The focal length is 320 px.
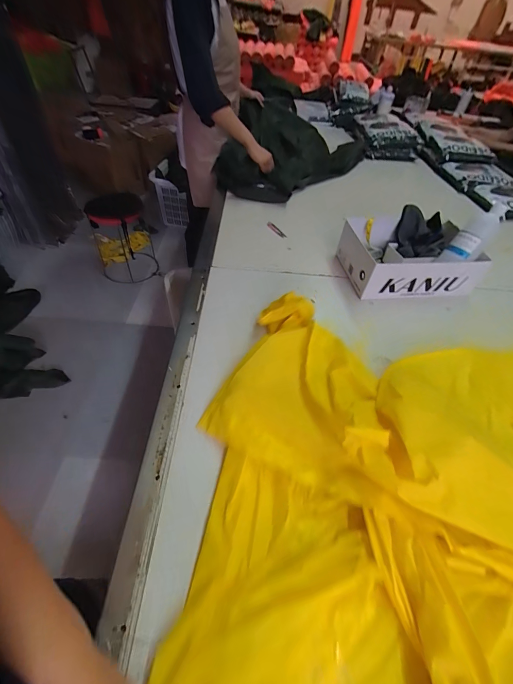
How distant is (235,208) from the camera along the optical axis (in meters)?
1.269

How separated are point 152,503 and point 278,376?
11.75 inches

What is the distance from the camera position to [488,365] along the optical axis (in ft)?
2.423

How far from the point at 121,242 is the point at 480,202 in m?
2.216

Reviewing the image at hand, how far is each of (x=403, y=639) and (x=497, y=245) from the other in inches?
54.75

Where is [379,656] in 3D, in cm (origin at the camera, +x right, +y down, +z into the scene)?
(15.4, 39.5, 39.6)

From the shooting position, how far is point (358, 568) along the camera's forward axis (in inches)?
16.78

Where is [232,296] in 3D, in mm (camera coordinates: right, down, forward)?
(-73, -135, 946)

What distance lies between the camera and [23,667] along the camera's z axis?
274mm

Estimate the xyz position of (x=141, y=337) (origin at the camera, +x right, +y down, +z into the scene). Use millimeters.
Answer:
(-685, -26, 1887)

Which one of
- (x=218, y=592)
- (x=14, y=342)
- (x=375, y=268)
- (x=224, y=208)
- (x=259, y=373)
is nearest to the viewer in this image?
(x=218, y=592)

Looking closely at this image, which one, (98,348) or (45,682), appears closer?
(45,682)

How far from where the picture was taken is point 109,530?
1256 millimetres

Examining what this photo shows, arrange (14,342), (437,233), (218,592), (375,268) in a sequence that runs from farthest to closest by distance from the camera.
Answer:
(14,342)
(437,233)
(375,268)
(218,592)

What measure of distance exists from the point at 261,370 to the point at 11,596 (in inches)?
17.01

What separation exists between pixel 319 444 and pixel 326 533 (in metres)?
0.129

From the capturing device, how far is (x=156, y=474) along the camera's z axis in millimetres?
528

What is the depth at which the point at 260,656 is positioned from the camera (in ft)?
1.197

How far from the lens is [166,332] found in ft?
6.204

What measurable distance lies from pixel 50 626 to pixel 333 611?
31.5cm

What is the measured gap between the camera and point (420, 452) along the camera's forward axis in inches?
17.83

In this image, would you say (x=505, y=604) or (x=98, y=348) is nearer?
(x=505, y=604)

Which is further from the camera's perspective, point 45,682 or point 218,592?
point 218,592
